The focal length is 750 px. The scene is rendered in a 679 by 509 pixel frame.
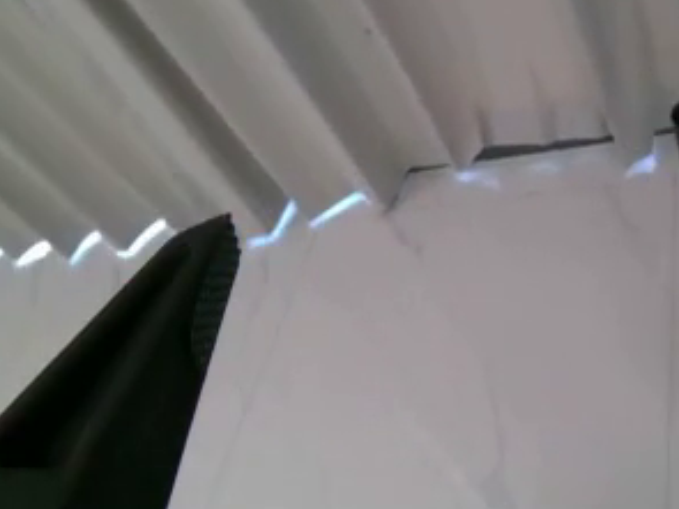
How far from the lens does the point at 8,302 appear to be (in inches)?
82.32

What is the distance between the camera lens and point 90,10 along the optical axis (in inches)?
54.74

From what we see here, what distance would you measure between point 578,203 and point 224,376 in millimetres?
779

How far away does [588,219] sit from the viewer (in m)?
1.371

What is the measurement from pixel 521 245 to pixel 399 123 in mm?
379

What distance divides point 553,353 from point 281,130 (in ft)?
2.474

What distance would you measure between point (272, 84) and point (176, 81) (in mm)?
188

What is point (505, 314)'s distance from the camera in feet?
4.352

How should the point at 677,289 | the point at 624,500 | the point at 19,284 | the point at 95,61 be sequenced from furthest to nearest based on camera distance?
the point at 19,284, the point at 95,61, the point at 677,289, the point at 624,500

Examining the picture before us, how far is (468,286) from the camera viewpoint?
1.408 m

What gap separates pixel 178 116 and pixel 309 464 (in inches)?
28.79

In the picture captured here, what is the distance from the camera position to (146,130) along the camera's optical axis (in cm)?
162.6

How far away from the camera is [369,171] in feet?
5.264

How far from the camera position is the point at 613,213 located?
135.2 centimetres

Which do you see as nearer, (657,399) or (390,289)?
(657,399)

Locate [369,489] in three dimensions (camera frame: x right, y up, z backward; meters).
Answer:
(0.053, -0.388, -1.234)

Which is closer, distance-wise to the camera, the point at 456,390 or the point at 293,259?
the point at 456,390

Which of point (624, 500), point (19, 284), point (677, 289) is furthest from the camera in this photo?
point (19, 284)

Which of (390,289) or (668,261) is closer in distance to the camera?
(668,261)

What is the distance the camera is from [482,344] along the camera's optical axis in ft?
4.299

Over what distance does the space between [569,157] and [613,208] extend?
0.178 metres

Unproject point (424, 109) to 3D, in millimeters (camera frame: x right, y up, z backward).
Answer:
(174, 290, -1494)

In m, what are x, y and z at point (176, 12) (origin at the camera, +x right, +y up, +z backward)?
(-0.288, 0.437, -1.416)
